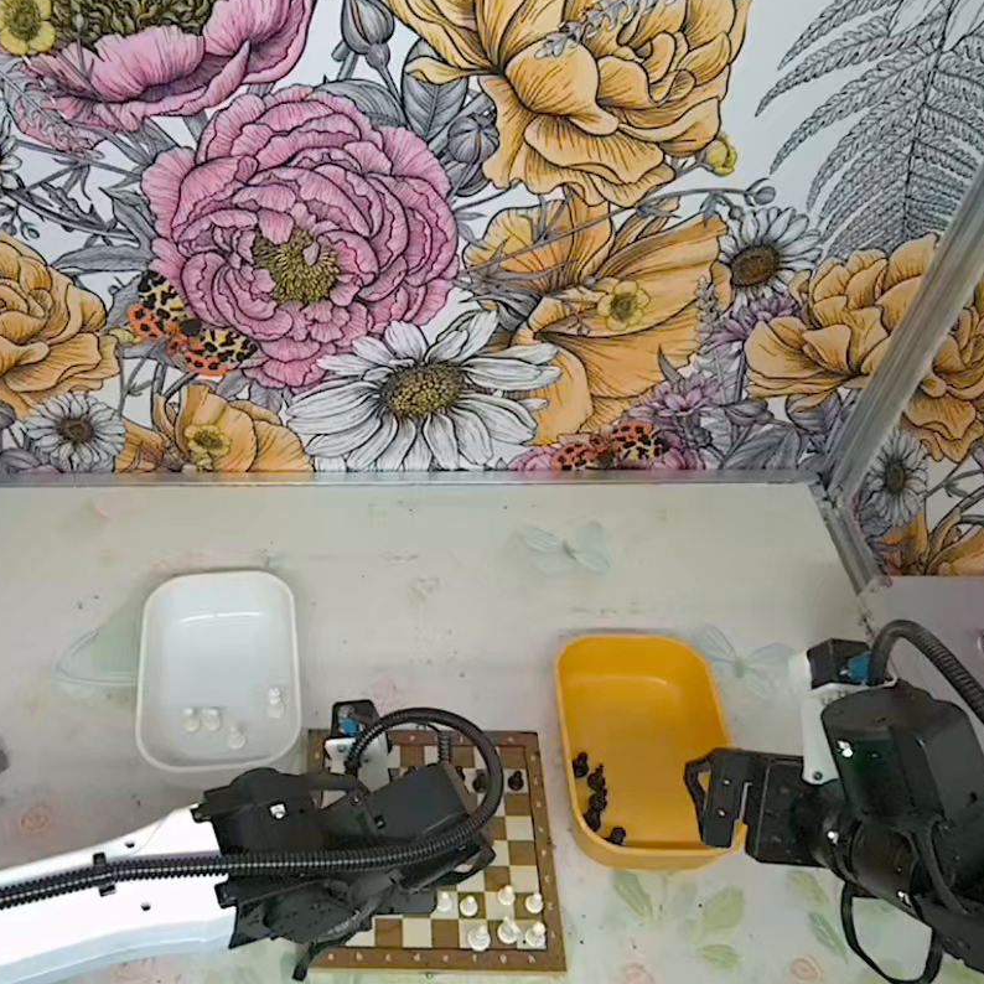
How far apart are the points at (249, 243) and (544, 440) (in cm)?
47.2
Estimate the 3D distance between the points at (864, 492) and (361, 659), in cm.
72.4
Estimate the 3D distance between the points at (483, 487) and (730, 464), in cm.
34.3
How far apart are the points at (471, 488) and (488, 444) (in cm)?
6.6
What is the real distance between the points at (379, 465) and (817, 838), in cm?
80.8
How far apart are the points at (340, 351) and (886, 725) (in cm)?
79.0
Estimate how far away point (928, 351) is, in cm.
110.1
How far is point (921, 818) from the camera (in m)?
0.49
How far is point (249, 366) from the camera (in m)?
1.16
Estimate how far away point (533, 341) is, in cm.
112.9
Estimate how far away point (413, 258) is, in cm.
104.7
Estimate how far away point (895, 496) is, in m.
1.18
